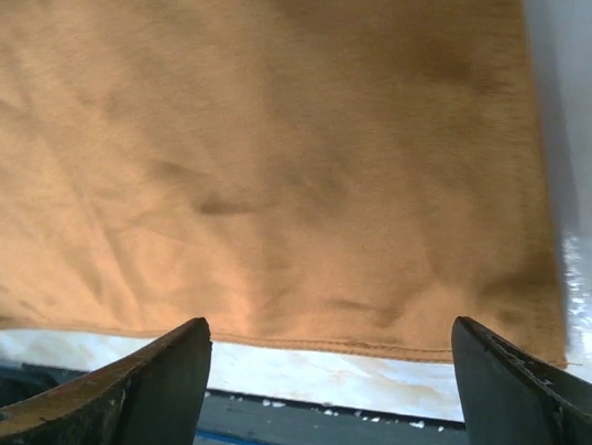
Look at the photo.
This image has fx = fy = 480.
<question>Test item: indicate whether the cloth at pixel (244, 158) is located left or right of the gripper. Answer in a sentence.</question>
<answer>To line up with the cloth at pixel (244, 158), the gripper must shift left.</answer>
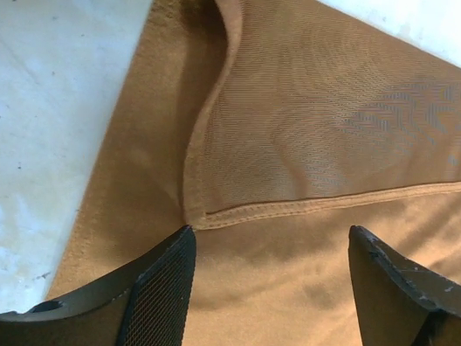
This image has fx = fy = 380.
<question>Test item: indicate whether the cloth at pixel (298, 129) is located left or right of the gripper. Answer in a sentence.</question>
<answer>To line up with the cloth at pixel (298, 129), the gripper must shift right.</answer>
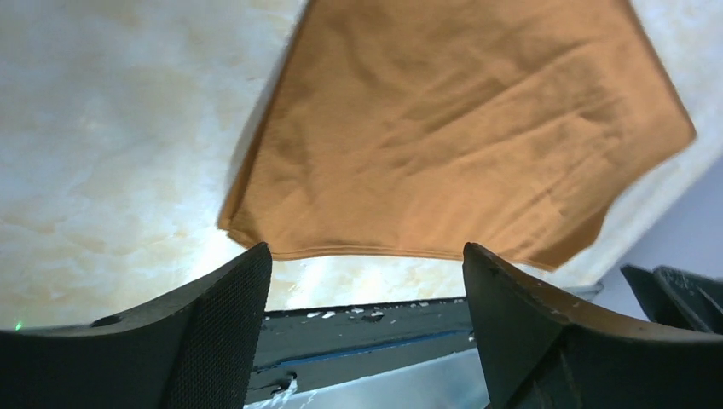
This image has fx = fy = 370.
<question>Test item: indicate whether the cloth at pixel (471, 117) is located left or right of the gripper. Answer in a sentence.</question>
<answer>To line up with the cloth at pixel (471, 117), the gripper must shift right.</answer>
